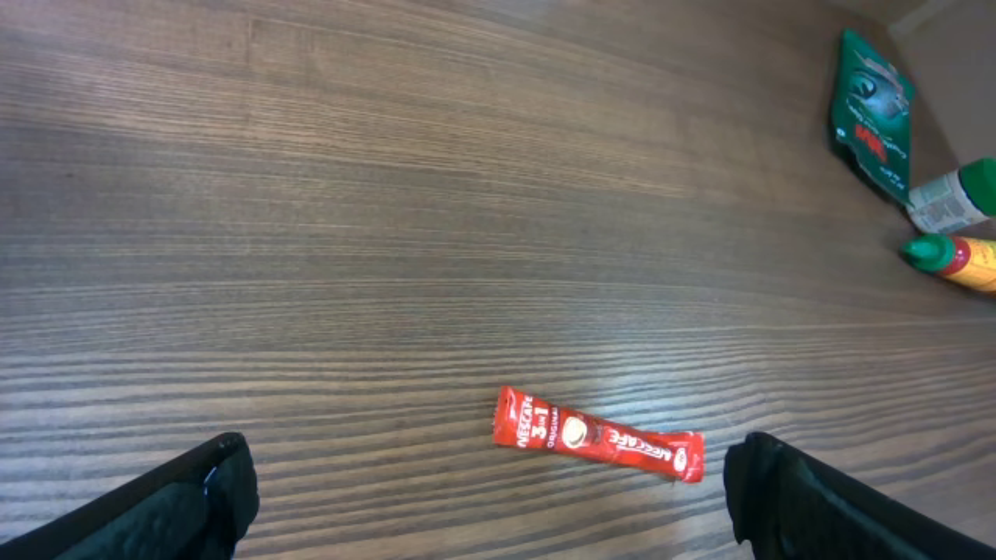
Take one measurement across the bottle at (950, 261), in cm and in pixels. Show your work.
True span ~ 4.6 cm
Opposite edges: (948, 279), (953, 237)
Span in the image = sqrt((953 - 948)**2 + (279 - 237)**2) = 42 px
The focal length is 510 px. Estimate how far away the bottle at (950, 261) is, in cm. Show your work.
Distance = focal length * true span / span in the image = 510 * 4.6 / 42 = 55.9 cm
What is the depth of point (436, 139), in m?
0.353
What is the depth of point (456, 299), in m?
0.314
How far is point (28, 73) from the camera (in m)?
0.258
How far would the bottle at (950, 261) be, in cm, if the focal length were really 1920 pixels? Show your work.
Distance = focal length * true span / span in the image = 1920 * 4.6 / 42 = 210.3 cm
